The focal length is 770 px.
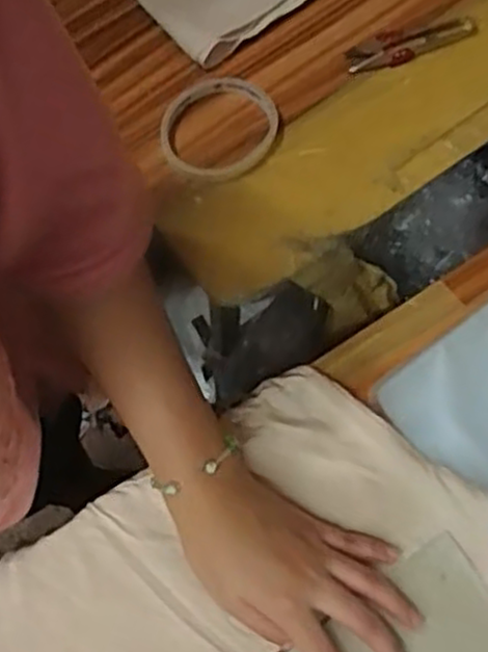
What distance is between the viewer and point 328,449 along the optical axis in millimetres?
512

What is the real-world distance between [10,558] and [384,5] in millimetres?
506

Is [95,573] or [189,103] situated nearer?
[95,573]

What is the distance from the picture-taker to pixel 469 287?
558 mm

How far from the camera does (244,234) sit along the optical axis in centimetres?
56.2

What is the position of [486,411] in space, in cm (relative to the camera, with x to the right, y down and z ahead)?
(15.9, 5.6, 52.4)

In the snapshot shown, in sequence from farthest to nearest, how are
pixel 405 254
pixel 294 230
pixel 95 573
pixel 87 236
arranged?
pixel 405 254, pixel 294 230, pixel 95 573, pixel 87 236

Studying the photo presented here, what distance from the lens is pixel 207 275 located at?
0.561 meters

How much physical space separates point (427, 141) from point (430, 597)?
32.2 centimetres

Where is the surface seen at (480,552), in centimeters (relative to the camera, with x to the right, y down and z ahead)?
(14.6, 14.1, 49.3)

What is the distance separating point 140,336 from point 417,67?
0.341 meters

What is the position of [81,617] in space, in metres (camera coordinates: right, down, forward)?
(-0.101, 0.181, 0.476)

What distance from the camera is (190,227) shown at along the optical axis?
568 millimetres

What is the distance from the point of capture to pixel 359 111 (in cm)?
59.6

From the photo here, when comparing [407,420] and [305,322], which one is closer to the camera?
[407,420]

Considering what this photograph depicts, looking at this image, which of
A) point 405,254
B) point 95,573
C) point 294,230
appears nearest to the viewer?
point 95,573

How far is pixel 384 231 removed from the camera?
0.659 m

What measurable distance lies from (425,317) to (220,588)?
0.233 meters

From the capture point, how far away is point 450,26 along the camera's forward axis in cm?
62.4

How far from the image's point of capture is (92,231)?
1.269 ft

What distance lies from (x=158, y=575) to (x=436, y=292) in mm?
271

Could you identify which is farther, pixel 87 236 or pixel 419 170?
pixel 419 170

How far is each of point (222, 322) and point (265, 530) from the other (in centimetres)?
52.9
